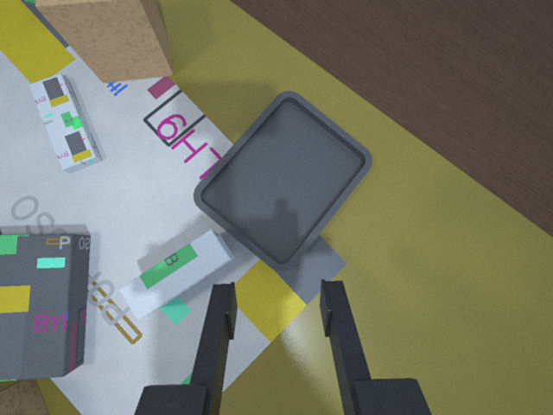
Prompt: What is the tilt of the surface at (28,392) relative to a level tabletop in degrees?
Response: 90

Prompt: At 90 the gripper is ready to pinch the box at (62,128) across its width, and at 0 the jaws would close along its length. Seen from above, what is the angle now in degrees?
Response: 66

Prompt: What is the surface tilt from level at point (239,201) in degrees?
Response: 0

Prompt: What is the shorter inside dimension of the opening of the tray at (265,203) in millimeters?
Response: 94

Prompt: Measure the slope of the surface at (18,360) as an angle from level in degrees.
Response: 0

